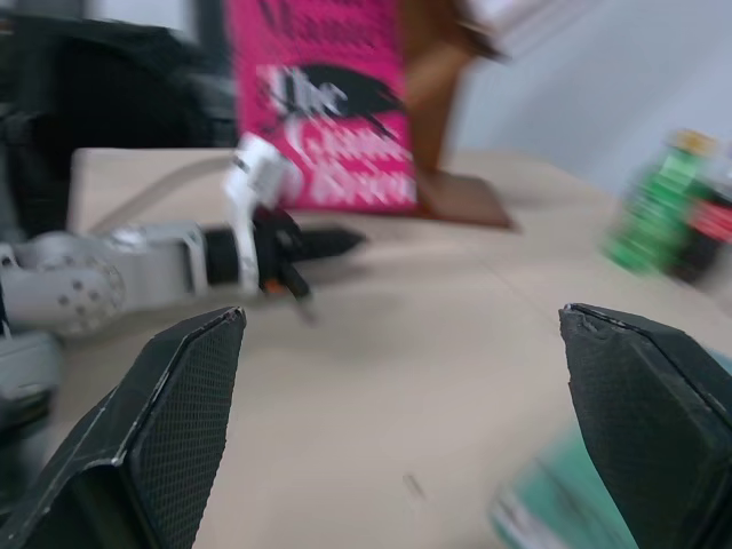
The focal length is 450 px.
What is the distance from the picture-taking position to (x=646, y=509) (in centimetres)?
6.9

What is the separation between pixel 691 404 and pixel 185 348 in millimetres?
76

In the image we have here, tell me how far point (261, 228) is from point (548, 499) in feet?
0.850

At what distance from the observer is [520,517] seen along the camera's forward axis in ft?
0.742

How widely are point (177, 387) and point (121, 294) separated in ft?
0.861

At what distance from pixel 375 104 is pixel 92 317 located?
0.858ft

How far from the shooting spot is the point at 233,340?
96mm

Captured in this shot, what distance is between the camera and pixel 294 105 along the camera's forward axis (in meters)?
0.368

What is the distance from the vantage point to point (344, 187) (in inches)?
14.38

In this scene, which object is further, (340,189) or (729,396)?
(340,189)

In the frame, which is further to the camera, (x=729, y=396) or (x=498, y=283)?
(x=498, y=283)

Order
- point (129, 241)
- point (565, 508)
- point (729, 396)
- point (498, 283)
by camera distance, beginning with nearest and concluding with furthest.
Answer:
point (729, 396)
point (565, 508)
point (129, 241)
point (498, 283)

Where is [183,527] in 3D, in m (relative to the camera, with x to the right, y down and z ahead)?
(-0.026, 0.038, 0.067)

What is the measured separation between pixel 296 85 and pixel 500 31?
0.616 ft

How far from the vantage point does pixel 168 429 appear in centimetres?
6.5

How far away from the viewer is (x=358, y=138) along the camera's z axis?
1.197 ft

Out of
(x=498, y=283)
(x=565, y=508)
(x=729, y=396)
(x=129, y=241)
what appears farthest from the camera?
(x=498, y=283)

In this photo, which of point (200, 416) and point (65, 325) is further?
point (65, 325)

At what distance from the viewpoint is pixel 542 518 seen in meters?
0.218

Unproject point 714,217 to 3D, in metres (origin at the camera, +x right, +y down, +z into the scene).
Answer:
(0.366, -0.058, 0.459)

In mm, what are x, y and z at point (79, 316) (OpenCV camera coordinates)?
(-174, 26, 278)

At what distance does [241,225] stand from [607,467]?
0.982ft

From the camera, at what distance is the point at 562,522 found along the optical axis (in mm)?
217
